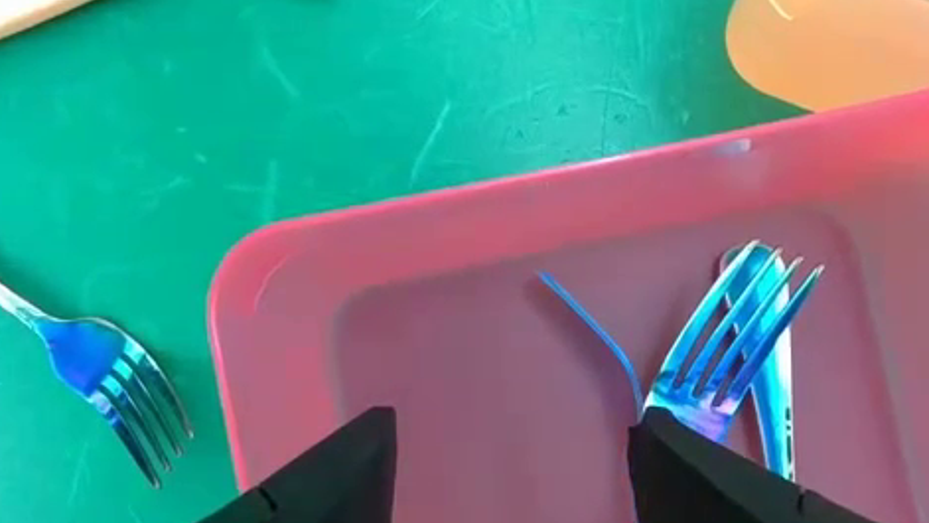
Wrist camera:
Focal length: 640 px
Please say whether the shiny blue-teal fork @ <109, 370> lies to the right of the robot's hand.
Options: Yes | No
No

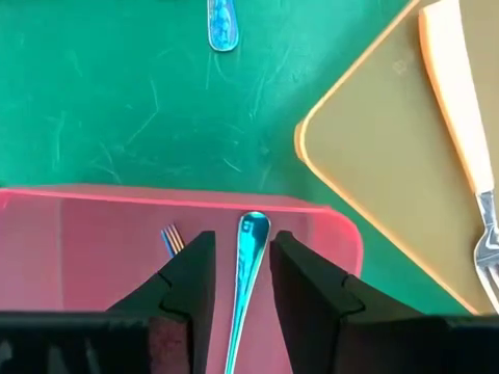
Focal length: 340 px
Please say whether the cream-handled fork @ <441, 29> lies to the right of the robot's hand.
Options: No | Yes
Yes

